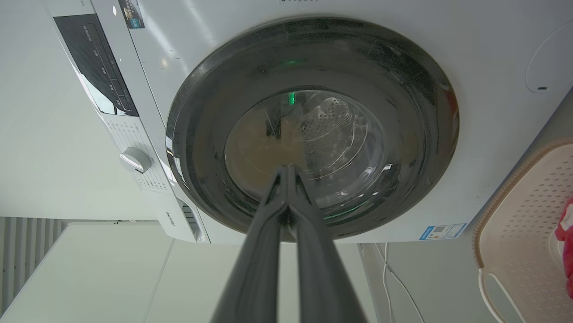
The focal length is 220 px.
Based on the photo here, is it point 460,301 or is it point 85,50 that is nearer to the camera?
point 85,50

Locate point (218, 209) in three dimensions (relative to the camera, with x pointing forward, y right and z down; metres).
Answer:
(0.472, -0.142, 0.108)

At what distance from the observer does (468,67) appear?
0.333 meters

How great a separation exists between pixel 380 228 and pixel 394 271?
2.301ft

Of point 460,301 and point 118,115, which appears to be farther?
point 460,301

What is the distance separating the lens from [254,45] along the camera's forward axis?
0.861 feet

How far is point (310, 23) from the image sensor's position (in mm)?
264

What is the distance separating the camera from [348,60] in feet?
0.914

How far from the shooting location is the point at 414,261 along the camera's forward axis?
35.44 inches

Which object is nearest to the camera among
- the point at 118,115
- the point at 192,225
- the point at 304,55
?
the point at 304,55

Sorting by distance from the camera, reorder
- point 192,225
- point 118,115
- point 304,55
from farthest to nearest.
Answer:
point 192,225 > point 118,115 > point 304,55

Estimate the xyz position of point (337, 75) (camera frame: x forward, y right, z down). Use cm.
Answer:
(29.7, 7.1, -11.2)

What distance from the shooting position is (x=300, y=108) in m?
0.388

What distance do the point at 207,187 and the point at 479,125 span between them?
0.525 meters

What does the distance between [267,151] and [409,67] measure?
280 millimetres

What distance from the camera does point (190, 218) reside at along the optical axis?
0.548 m

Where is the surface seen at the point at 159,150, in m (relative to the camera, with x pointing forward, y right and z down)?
(0.426, -0.242, -0.018)

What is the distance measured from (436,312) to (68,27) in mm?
1224

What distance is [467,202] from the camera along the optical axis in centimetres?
52.3

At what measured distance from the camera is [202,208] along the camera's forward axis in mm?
462

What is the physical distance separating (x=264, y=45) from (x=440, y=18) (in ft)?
0.800

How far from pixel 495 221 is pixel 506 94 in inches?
9.25

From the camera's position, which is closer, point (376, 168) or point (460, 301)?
point (376, 168)
